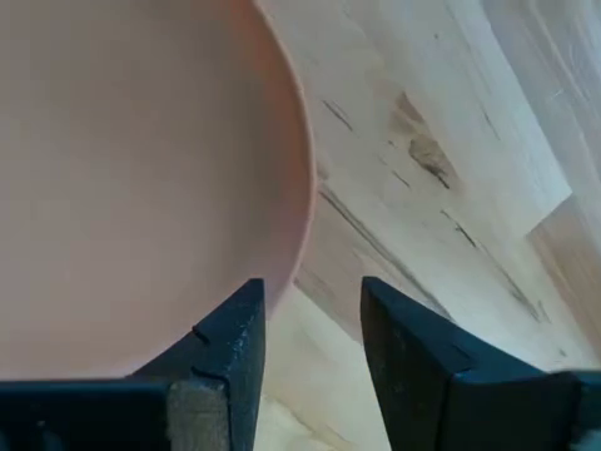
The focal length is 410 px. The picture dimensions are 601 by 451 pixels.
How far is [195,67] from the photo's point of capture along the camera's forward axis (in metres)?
0.139

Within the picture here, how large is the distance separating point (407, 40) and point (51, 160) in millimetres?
139

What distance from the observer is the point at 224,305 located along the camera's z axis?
85 mm

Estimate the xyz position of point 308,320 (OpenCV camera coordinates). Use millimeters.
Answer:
(4, 45, 193)

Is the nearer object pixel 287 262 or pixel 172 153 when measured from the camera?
pixel 172 153

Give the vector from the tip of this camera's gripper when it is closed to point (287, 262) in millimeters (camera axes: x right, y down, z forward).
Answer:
(-10, -3, 63)

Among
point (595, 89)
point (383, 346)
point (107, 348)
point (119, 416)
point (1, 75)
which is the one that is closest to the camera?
point (119, 416)

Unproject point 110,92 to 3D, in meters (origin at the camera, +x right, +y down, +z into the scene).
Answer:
(-0.064, -0.045, 0.133)

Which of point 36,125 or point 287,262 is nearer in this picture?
point 36,125

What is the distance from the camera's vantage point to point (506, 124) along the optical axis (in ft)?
0.621

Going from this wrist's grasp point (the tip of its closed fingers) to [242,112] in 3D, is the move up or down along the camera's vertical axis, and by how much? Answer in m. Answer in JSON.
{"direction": "up", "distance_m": 0.061}

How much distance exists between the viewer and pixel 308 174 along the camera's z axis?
0.162 m

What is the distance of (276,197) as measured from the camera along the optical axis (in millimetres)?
164

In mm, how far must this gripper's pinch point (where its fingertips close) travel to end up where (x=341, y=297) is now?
87

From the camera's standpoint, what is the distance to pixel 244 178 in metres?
0.158

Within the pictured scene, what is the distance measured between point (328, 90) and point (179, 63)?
0.185 feet

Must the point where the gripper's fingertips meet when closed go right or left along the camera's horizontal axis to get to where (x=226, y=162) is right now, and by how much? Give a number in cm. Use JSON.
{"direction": "left", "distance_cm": 3.3}

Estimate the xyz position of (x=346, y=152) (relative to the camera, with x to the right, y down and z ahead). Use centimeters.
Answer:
(1.9, -3.0, 16.9)

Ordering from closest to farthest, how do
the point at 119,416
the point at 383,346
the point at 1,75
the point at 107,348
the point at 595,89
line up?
the point at 119,416, the point at 383,346, the point at 1,75, the point at 107,348, the point at 595,89

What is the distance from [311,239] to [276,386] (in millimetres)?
79

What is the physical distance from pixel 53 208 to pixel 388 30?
14.1 centimetres

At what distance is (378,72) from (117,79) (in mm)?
97

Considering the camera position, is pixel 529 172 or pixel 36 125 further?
pixel 529 172

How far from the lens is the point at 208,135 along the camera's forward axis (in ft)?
0.488

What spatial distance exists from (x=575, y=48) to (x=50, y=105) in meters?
0.216

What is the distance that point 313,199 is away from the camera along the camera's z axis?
0.167 m

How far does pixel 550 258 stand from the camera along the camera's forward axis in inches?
9.04
